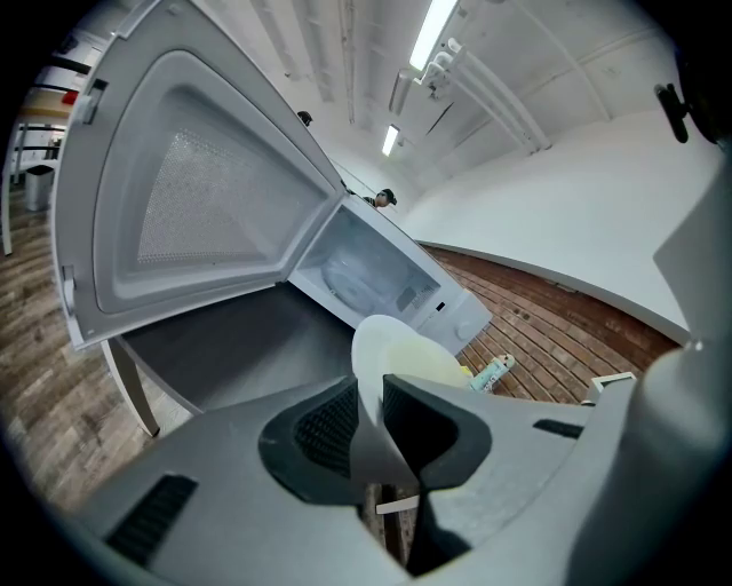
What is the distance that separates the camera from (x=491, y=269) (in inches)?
43.46

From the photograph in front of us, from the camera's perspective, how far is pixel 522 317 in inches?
28.38

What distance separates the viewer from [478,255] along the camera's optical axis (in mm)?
1210

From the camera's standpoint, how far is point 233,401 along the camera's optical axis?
131mm

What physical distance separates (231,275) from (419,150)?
415.7cm

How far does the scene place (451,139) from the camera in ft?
6.92

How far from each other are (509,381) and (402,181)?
4.78 metres

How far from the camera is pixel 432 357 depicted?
15.8cm

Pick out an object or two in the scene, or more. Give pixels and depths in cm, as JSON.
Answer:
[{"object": "plate", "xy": [396, 355], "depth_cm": 14.7}]

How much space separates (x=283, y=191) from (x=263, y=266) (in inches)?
5.33

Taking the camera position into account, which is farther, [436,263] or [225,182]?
[436,263]

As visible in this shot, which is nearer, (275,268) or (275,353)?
(275,353)

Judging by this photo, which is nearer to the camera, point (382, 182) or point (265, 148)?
point (265, 148)

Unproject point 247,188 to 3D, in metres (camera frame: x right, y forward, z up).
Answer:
(-0.124, 0.143, 0.106)

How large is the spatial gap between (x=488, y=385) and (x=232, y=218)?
36.65 inches

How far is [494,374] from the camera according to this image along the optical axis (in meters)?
0.59

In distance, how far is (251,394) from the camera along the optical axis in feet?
0.49

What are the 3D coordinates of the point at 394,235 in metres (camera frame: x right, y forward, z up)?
(0.055, 0.341, 0.113)
